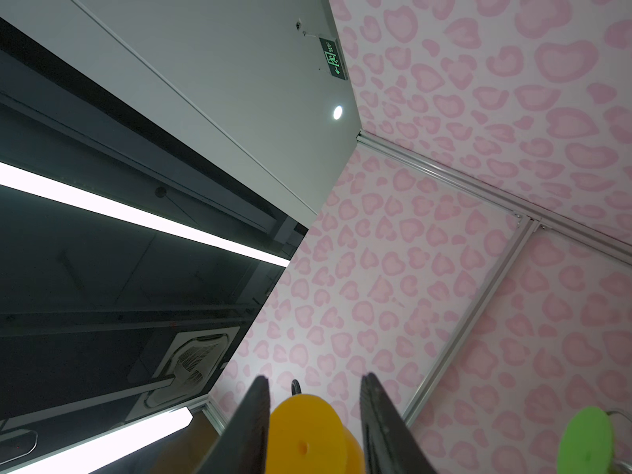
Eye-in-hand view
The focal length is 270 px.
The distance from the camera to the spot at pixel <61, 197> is 49 inches.
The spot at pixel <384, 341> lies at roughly 31 inches from the camera.
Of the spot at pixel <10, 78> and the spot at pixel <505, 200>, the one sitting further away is the spot at pixel <10, 78>.
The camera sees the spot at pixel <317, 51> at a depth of 81 inches.
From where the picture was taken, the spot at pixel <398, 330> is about 31 inches away.
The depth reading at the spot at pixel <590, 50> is 14 inches.
